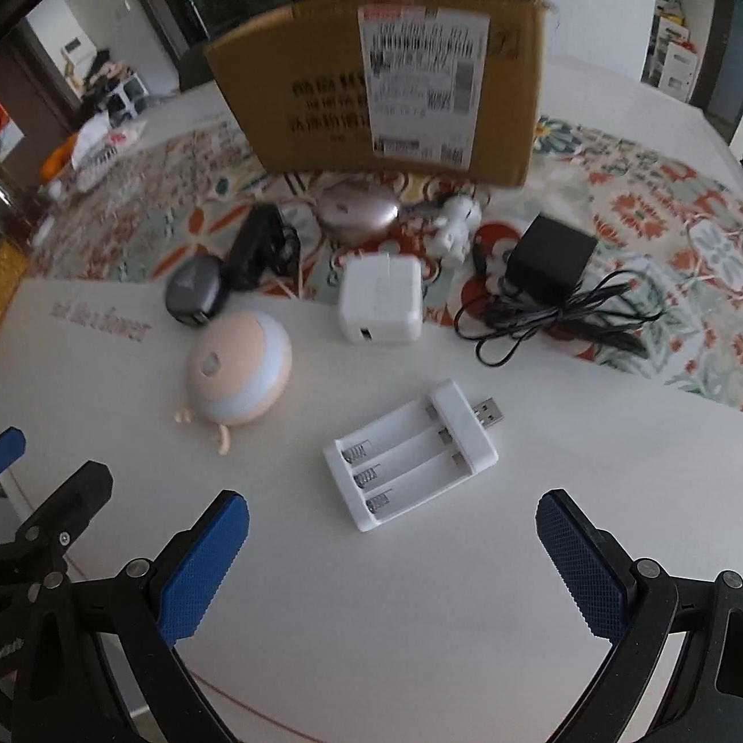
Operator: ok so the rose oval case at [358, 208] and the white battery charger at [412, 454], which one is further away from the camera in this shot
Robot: the rose oval case
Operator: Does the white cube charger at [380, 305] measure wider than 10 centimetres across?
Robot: no
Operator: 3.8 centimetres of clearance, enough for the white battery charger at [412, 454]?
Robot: no
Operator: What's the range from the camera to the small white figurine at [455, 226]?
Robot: 19.4 centimetres
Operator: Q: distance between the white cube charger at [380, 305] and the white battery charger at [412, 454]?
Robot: 7.7 centimetres
